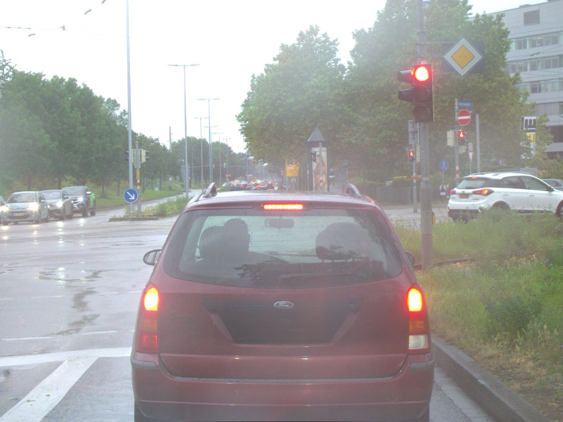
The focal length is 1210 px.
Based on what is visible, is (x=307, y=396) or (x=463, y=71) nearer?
(x=307, y=396)

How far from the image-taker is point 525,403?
300 inches

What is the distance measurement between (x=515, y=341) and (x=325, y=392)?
4.09 meters

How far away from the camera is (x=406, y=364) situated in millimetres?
6189

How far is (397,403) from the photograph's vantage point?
6052 mm

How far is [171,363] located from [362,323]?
1.00m

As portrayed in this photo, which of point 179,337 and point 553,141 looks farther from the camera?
point 553,141

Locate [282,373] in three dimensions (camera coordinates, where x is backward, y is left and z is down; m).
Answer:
(-6.09, 0.00, 0.82)

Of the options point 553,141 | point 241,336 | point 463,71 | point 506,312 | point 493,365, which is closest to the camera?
point 241,336

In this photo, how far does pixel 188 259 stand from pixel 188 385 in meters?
0.64

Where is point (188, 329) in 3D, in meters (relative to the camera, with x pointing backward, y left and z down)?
(-6.12, 0.47, 0.60)

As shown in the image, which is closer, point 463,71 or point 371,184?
point 371,184

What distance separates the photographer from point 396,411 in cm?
605

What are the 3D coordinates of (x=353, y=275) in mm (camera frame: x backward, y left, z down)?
(-6081, -360, 324)

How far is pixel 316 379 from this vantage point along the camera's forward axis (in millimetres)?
6048

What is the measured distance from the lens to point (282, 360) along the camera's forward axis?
6.08 m

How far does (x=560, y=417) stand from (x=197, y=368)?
2.50 metres

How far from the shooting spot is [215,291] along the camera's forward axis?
245 inches

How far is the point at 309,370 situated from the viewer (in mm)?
6050

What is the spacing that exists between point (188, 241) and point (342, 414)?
1.16m

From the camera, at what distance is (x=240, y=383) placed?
19.9 ft

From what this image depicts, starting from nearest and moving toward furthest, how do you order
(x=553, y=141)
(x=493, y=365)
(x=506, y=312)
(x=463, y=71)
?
(x=553, y=141) → (x=493, y=365) → (x=506, y=312) → (x=463, y=71)

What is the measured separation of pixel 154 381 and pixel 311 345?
2.65 ft
